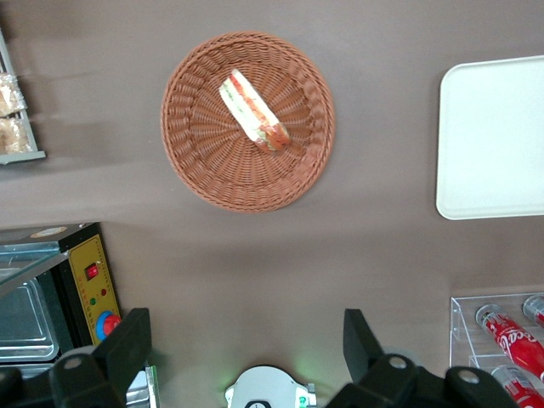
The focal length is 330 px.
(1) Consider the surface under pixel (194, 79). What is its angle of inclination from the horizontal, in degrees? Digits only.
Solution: 57
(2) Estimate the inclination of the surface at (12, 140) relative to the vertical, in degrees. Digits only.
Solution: 80
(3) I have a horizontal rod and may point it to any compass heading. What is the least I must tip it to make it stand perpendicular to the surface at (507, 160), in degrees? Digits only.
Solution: 90
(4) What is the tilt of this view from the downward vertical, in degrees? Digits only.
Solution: 15
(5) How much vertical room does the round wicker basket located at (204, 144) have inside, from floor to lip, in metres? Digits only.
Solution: 0.046
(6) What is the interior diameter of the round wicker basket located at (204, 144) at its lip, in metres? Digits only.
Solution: 0.275
